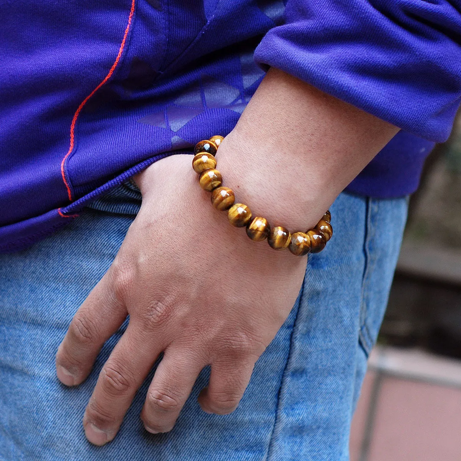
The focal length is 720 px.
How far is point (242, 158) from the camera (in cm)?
37.2
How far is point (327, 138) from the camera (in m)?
0.36
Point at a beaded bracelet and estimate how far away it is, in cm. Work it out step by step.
Pixel: (244, 213)
Edge pixels: (192, 161), (318, 251)
Span in pixels = √((318 - 192)² + (251 - 161)²) = 155 px
Actual span ≈ 7.8 cm
Distance from the camera = focal length · actual span / span in pixels = 720 · 7.8 / 155 = 36.2 cm
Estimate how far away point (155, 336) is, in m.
0.38
